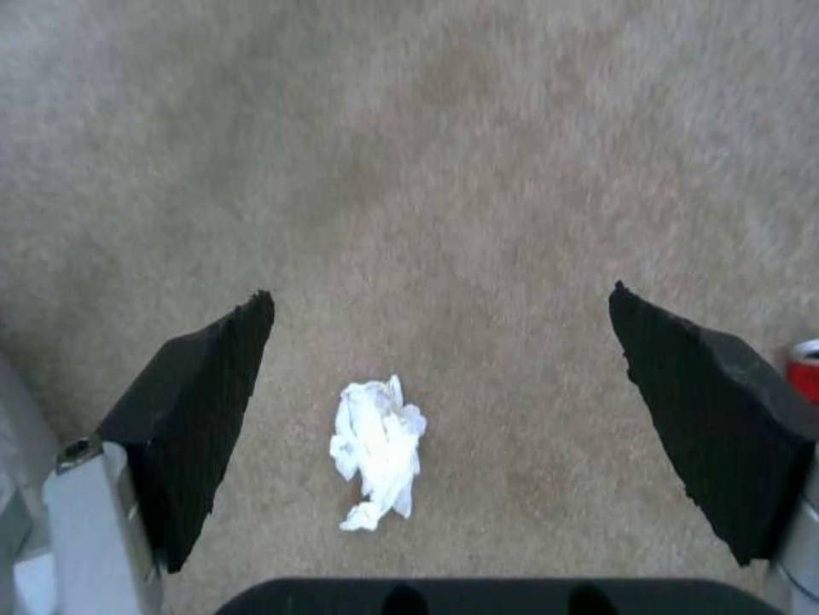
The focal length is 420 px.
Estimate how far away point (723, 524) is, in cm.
8.5
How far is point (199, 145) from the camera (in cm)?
38.3
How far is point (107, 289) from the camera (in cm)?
36.0
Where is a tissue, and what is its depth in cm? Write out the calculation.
Position in the image: (378, 453)
Edges: (328, 446), (418, 460)
Apparent size = sqrt((418 - 328)^2 + (460 - 446)^2) = 91 px
Physical size ≈ 7.2 cm
Distance = focal length * physical size / apparent size = 420 * 7.2 / 91 = 33.2 cm
